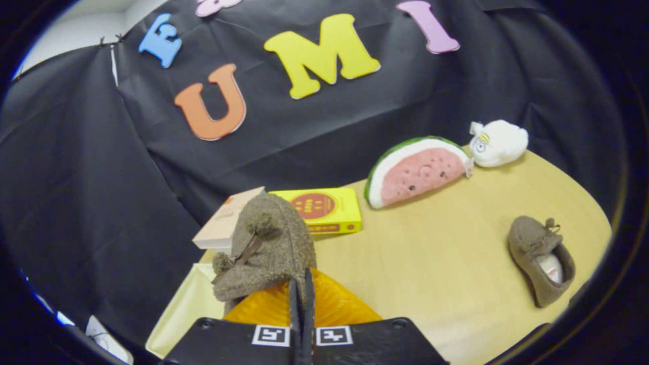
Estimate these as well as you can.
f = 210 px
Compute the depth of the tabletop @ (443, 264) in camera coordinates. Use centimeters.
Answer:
Approximately 32.0 cm.
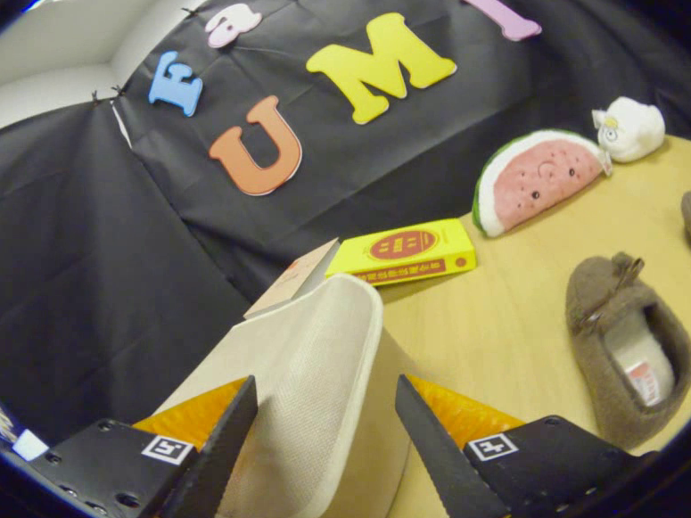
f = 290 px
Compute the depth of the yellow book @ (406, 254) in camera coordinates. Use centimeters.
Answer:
Approximately 48.2 cm.
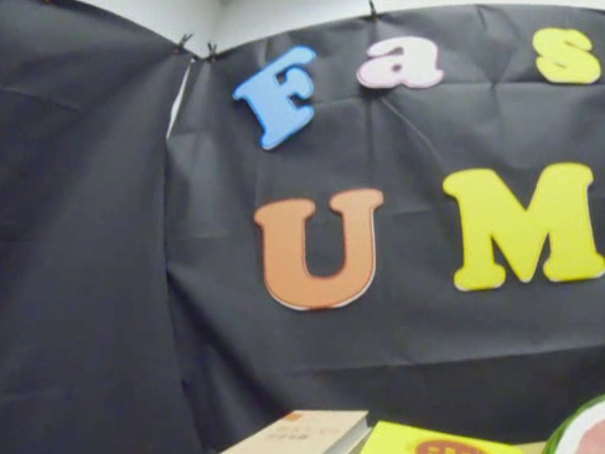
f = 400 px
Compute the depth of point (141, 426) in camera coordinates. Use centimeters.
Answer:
Approximately 85.4 cm.
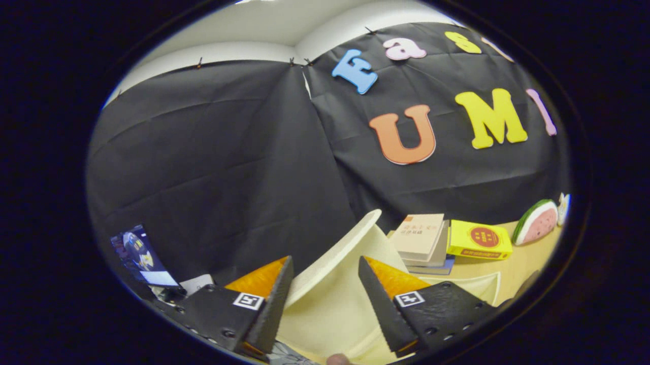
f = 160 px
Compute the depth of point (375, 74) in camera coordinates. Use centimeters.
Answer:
Approximately 69.7 cm.
